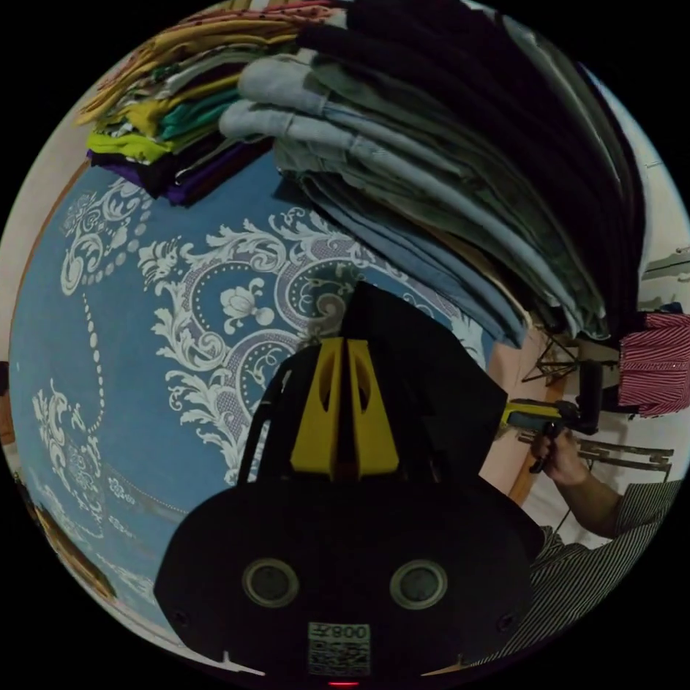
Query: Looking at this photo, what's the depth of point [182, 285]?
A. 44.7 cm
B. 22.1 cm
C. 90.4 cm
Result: B
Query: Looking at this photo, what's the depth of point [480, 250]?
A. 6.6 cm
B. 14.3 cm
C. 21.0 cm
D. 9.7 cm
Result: C
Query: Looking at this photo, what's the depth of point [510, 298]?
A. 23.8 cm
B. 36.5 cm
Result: A
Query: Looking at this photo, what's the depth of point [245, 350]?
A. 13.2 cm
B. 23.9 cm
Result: B
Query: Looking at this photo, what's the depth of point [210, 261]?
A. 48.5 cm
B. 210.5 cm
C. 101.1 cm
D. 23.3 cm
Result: D
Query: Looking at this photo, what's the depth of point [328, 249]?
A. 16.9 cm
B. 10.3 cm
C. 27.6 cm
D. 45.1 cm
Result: C
